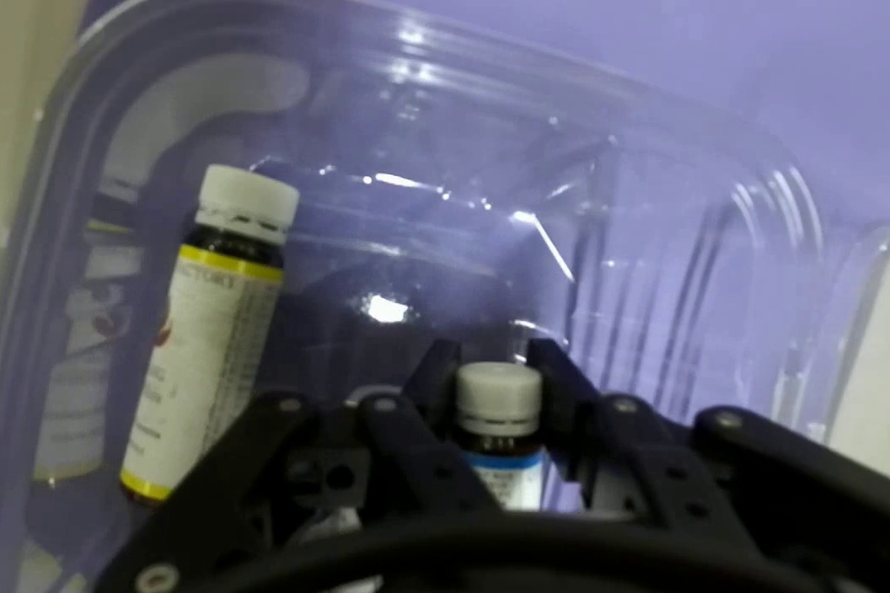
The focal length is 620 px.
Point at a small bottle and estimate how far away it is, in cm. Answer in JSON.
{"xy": [227, 276], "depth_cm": 14.4}
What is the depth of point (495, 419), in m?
0.144
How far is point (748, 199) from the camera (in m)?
0.208
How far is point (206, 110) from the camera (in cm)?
15.8
